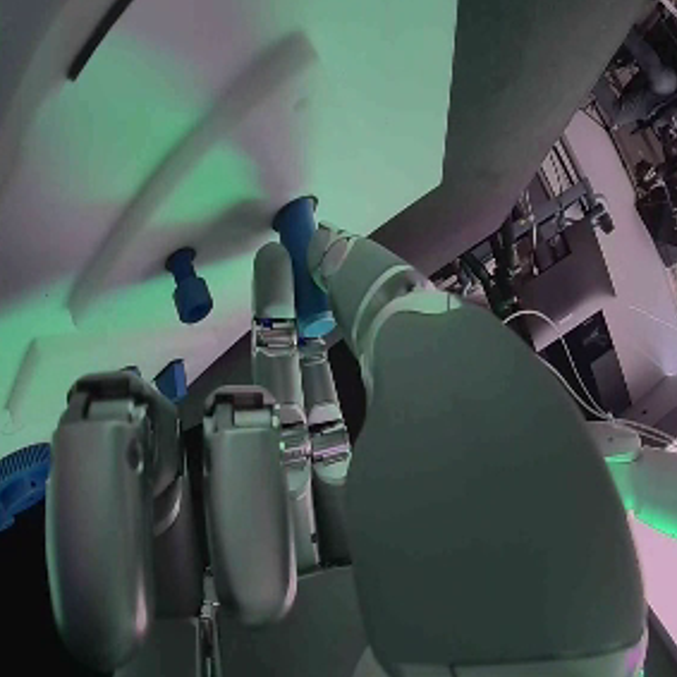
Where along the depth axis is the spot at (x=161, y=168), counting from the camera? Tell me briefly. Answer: Roughly 8.1 centimetres.
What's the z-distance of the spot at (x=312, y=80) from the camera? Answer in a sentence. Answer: I'd estimate 8.5 centimetres.
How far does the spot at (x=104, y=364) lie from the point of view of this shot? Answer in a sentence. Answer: The spot at (x=104, y=364) sits about 13.8 centimetres away.
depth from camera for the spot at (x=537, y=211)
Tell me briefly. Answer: Roughly 117.3 centimetres.
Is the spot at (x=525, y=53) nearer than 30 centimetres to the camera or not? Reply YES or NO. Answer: YES
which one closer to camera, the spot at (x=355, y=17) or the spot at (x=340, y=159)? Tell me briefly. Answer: Closer: the spot at (x=355, y=17)
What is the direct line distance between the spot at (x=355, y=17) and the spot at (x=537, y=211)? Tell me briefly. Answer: Best guess: 142.6 centimetres.
